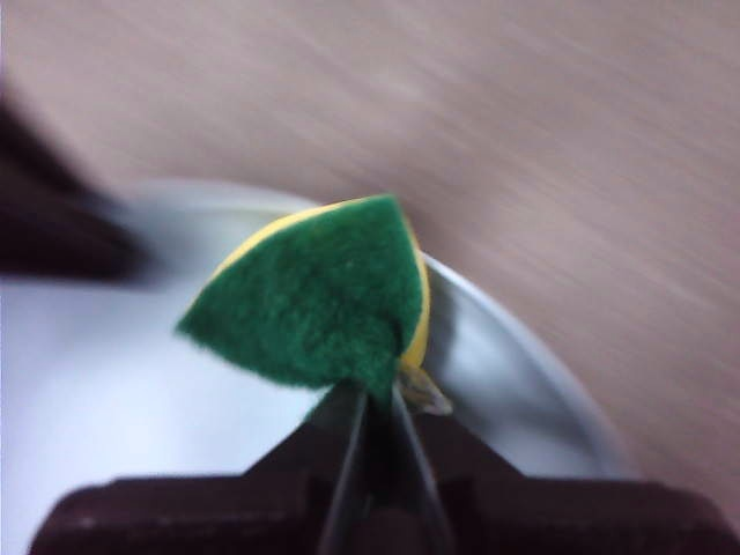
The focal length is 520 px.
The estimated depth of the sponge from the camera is 13.8 cm.
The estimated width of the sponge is 6.2 cm.
